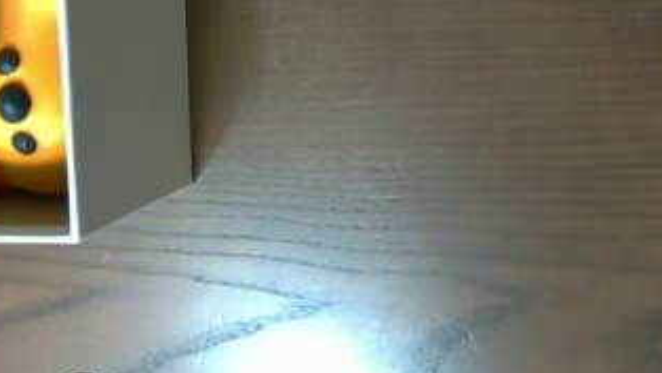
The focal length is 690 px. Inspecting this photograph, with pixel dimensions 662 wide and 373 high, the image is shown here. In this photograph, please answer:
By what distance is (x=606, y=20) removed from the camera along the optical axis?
275 mm

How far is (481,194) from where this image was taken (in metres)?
0.295

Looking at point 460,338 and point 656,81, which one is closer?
point 656,81

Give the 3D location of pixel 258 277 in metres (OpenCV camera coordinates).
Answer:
(-0.033, 0.042, 0.316)

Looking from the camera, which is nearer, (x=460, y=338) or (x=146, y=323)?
(x=460, y=338)

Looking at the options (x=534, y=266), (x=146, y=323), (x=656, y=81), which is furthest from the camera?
(x=146, y=323)

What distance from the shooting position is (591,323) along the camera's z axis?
0.297m

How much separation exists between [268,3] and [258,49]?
0.066ft

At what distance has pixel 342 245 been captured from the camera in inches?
12.12

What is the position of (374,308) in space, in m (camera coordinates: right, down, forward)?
(0.020, 0.056, 0.311)

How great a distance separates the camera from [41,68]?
0.243 meters

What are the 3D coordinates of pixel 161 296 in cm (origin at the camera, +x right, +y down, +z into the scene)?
(-7.9, 5.1, 32.5)

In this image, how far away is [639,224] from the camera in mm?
287

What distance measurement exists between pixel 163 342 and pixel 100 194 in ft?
0.416

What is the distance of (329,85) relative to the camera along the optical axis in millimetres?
297

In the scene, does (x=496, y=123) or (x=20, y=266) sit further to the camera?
(x=20, y=266)

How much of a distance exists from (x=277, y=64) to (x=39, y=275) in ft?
0.503

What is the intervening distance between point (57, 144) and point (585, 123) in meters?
0.207

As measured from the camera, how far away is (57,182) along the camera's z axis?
25.2cm

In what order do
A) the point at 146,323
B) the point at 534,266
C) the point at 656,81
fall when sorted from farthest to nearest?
the point at 146,323, the point at 534,266, the point at 656,81

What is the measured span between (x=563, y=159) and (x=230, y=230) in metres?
0.151

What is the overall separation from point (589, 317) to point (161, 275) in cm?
19.6

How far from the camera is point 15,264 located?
1.092 ft
